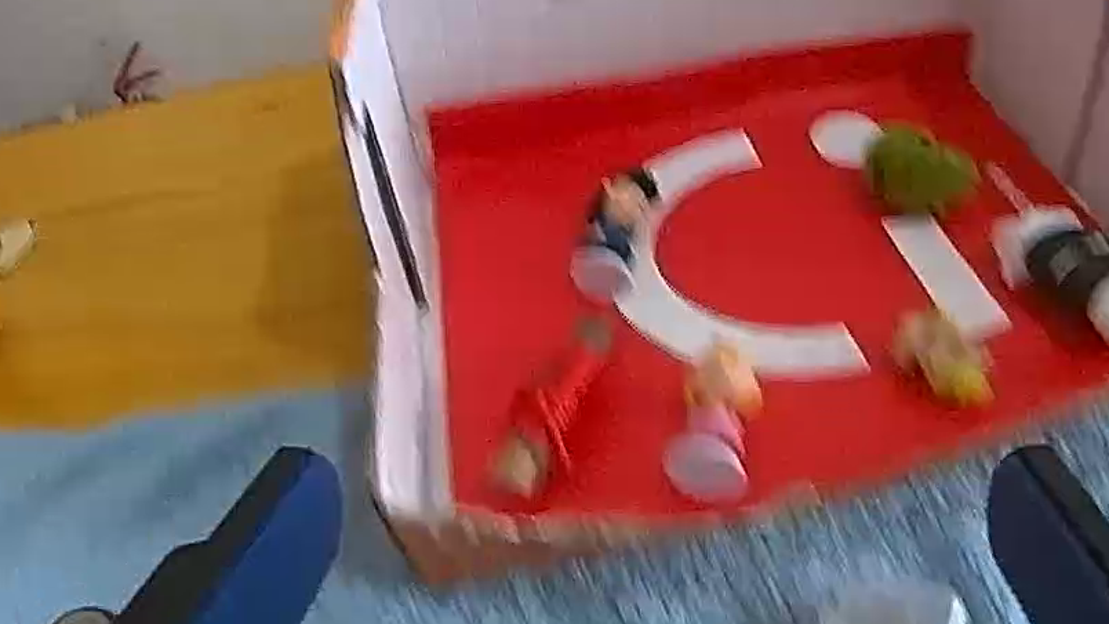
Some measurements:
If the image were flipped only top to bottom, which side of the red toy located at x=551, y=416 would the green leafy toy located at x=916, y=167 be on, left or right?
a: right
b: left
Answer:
a: right
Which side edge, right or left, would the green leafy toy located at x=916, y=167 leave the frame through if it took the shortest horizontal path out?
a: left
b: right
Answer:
b: right
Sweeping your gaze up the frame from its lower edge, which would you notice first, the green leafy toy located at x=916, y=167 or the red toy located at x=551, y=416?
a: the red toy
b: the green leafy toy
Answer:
a: the red toy
